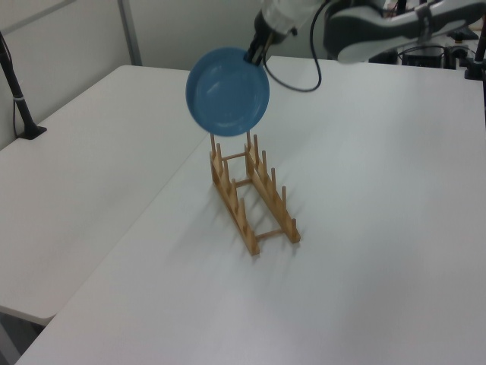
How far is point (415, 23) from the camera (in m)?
0.748
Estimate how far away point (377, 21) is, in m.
0.761
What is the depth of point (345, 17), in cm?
76.6
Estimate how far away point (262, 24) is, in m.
0.891
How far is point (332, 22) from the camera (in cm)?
78.3
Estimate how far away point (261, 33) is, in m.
0.908
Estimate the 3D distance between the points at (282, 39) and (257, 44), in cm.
5.2
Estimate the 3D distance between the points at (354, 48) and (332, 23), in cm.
5.6
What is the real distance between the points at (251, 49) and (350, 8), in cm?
27.8
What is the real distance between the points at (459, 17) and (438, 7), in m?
0.037
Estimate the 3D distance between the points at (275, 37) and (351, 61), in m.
0.172
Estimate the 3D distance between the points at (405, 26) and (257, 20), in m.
0.287
